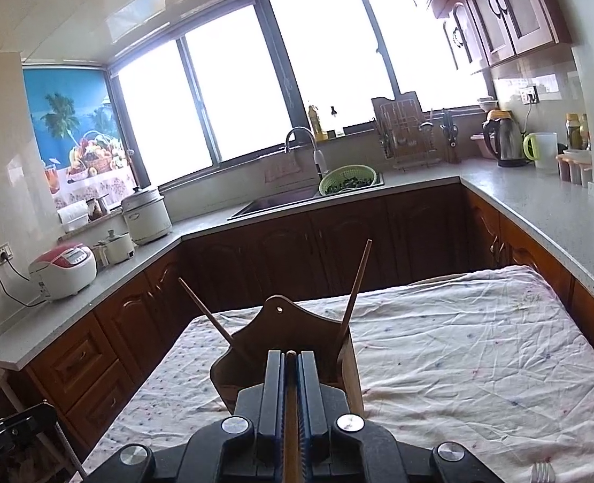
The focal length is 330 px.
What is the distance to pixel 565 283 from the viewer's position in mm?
500

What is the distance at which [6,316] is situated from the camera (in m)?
1.050

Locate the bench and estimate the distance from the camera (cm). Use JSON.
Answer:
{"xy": [467, 352], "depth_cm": 41.6}

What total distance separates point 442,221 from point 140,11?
2.197m

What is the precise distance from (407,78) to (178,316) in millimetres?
1949

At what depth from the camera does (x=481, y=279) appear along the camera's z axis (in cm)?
57.8

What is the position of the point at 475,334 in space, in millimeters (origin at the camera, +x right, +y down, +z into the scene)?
(280, 139, 447)

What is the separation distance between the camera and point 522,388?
313 mm

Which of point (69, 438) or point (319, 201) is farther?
point (319, 201)

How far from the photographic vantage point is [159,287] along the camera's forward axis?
1462 mm

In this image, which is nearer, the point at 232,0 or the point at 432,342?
the point at 432,342

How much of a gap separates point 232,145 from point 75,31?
1.422 m

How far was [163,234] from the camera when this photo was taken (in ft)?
5.993

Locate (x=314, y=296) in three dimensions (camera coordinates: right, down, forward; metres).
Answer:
(0.087, 0.275, 1.638)

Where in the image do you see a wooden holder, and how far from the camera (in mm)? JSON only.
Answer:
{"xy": [280, 330], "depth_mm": 353}

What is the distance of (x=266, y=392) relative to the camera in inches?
3.37

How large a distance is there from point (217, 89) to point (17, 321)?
192.5 centimetres

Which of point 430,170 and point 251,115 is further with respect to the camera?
point 251,115

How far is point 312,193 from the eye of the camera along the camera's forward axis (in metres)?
1.781
